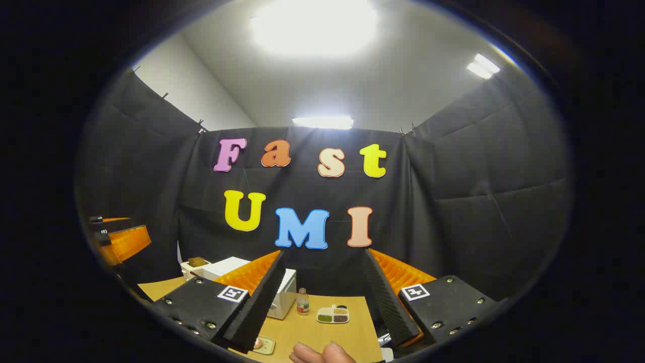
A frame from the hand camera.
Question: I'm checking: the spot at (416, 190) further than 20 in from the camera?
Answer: Yes.

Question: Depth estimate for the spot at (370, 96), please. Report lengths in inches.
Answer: About 89.8 in.

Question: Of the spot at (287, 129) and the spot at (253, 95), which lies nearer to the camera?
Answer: The spot at (287, 129).

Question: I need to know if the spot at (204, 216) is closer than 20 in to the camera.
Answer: No.

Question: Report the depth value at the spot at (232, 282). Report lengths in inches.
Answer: About 3.1 in.

